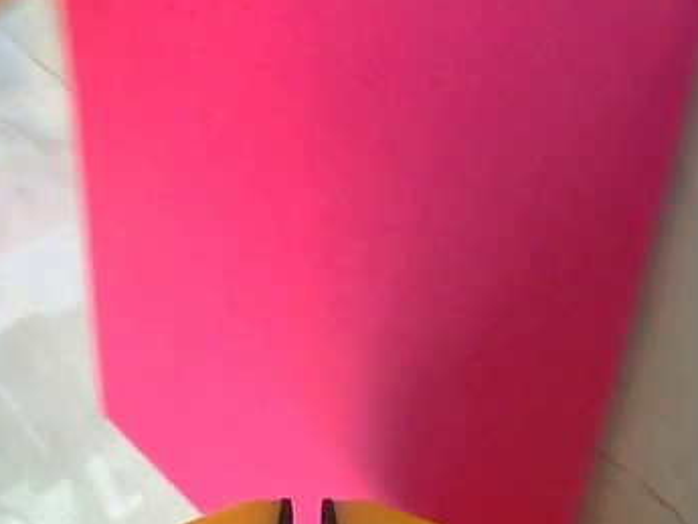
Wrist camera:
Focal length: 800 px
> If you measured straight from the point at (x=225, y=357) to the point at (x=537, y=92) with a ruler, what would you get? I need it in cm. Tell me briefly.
That's roughly 7.1 cm.
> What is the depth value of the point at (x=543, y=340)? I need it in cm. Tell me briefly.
Approximately 8.3 cm.
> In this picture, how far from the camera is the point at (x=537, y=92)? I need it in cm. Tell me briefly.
7.3 cm.
